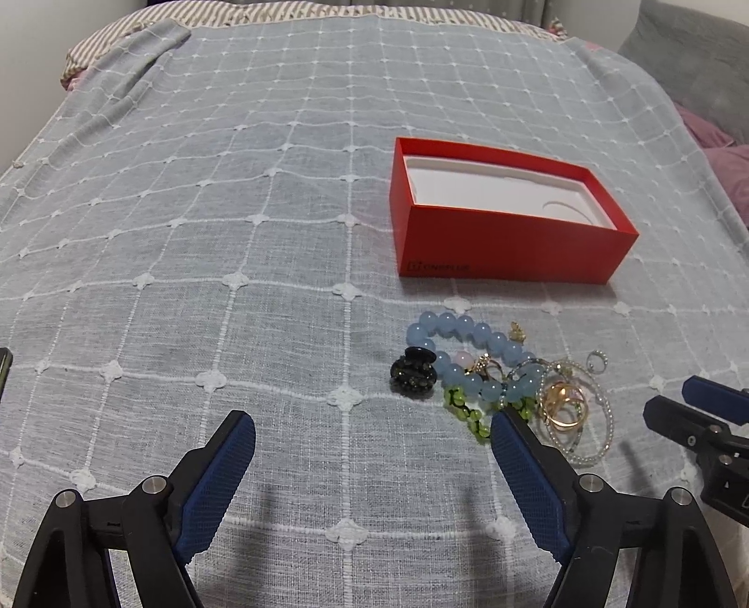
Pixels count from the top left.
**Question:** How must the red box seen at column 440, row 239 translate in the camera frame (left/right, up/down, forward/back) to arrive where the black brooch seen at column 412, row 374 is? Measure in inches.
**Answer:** left 0.8 in, then down 3.0 in, then back 1.3 in

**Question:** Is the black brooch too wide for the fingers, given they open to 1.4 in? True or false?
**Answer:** false

